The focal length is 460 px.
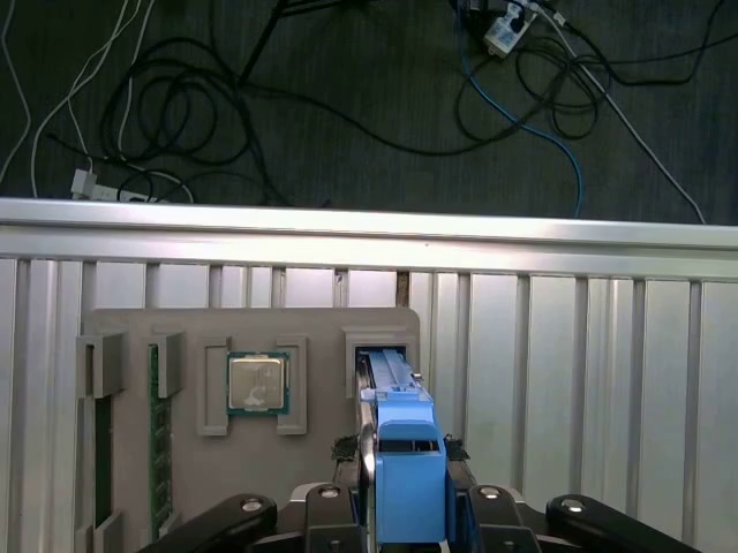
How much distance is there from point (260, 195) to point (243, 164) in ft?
0.282

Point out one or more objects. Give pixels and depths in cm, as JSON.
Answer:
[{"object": "dark floor", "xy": [346, 173], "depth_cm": 112.0}]

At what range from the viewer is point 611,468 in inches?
11.85

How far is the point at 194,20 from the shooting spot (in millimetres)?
1109

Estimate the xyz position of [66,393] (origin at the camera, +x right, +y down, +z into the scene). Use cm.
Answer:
(-19.0, 7.0, 28.3)

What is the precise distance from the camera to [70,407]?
0.930 feet

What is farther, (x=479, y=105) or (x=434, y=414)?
(x=479, y=105)

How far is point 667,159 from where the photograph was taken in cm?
115.9

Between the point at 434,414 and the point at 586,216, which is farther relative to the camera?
the point at 586,216

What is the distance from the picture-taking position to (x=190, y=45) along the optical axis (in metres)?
1.109

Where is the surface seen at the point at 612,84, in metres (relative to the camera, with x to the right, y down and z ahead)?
(0.622, -0.504, 1.150)

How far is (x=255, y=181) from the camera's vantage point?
1113mm

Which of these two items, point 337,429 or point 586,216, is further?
point 586,216

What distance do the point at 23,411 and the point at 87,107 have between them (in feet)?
3.552

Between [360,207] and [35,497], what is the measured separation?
0.917 m

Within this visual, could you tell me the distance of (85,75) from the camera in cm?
110.9

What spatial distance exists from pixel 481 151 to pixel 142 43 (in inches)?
34.59

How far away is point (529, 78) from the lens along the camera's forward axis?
3.749 feet
